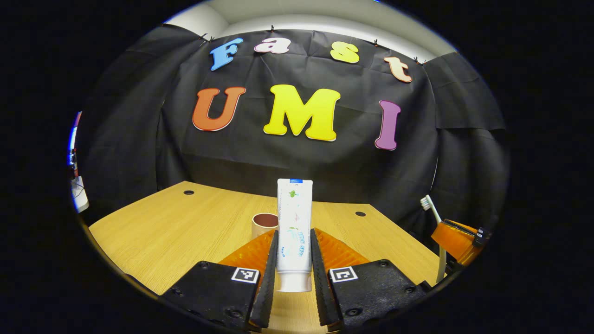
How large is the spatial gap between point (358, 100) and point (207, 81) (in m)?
0.858

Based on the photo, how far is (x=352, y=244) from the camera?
0.387 metres

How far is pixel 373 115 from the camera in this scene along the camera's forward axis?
2.072 feet

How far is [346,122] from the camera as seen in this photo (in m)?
0.652

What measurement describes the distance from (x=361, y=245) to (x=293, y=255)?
0.392m

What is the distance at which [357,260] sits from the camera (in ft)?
0.253

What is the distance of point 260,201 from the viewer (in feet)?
2.177

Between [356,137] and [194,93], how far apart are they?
93.8 centimetres

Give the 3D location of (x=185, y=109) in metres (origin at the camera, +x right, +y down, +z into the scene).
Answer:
(-0.617, -0.391, 0.598)

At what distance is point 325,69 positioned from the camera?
0.610m

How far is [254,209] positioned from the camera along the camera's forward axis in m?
0.568

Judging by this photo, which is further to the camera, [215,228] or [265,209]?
[265,209]

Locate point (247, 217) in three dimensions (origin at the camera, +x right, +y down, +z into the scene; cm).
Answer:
(-17.1, 19.3, 49.6)

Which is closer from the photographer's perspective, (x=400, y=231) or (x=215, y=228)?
(x=215, y=228)

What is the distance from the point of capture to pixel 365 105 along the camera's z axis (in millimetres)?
633

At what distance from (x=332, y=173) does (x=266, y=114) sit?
45.5 cm
